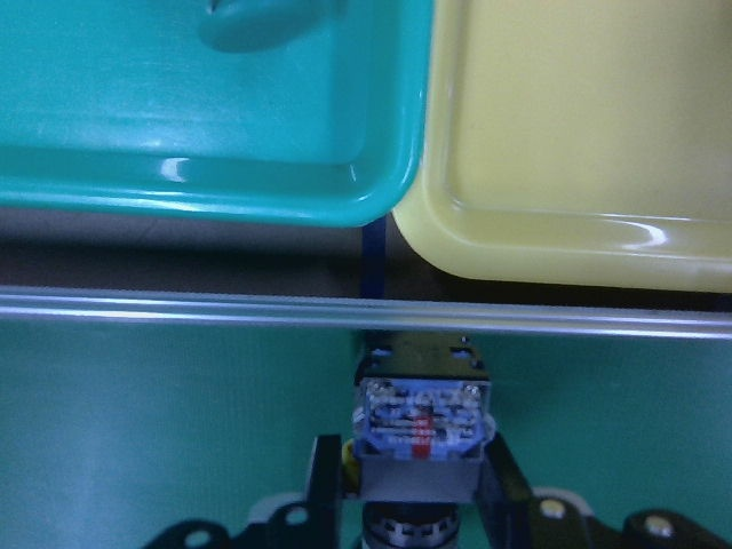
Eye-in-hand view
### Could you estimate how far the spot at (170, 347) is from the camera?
16.5 centimeters

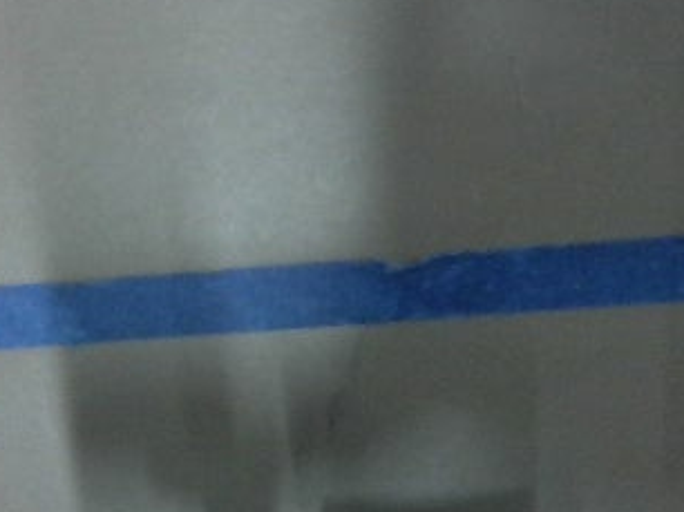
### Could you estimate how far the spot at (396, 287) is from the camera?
15.5 centimeters

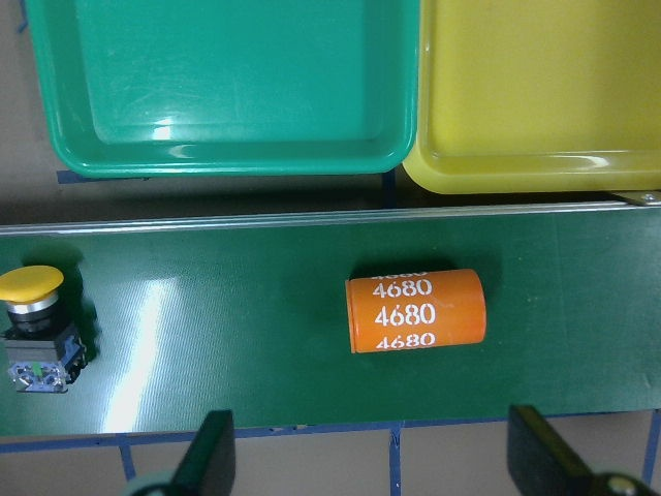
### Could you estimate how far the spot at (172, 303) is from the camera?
31.6 centimeters

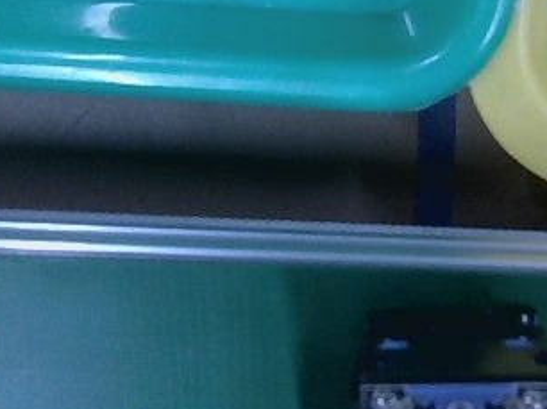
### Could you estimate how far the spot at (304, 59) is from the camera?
19.0 centimeters

